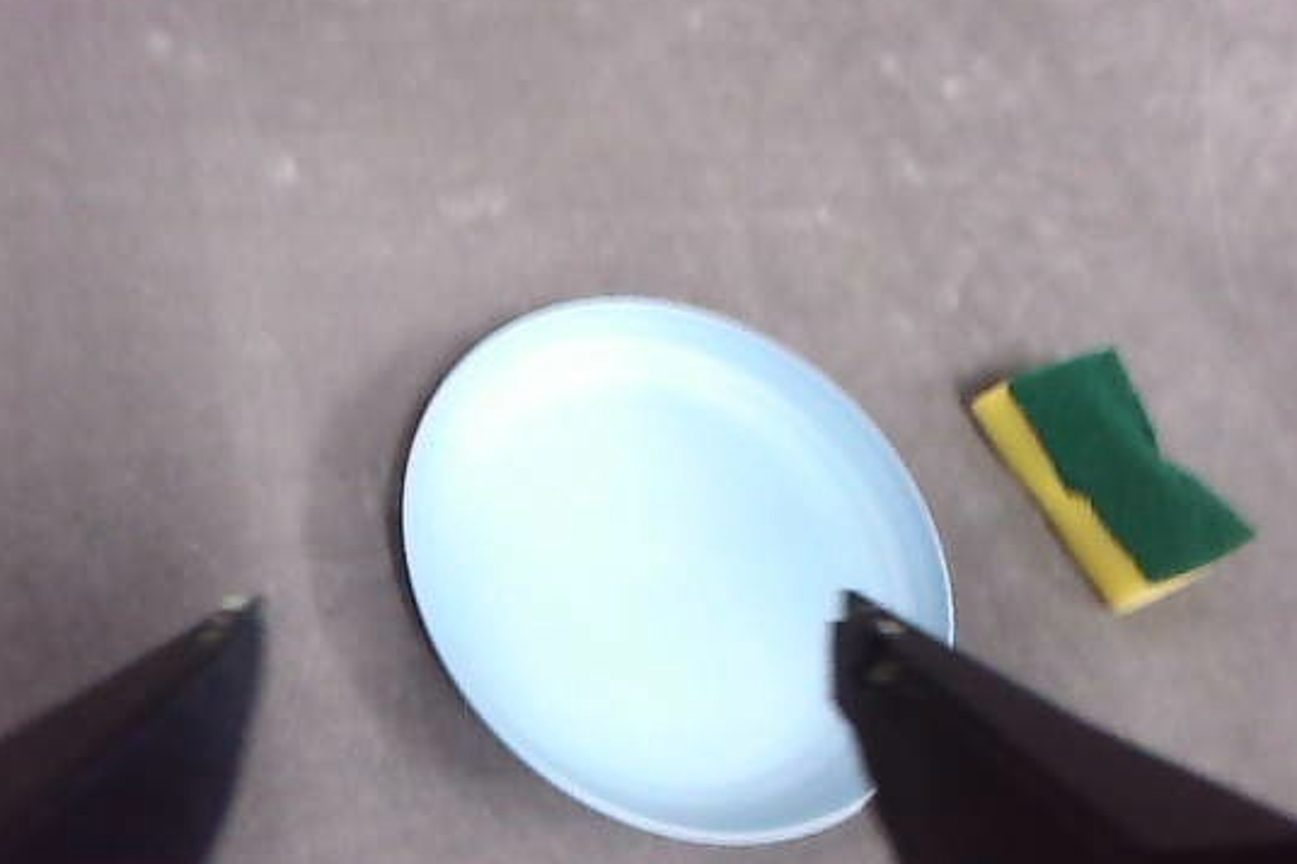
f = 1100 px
- Is the blue plate located at (647, 499) found to the left or right of the sponge in this wrist-cam image?
- Left
- Is the sponge more than 7 centimeters in width?
- No
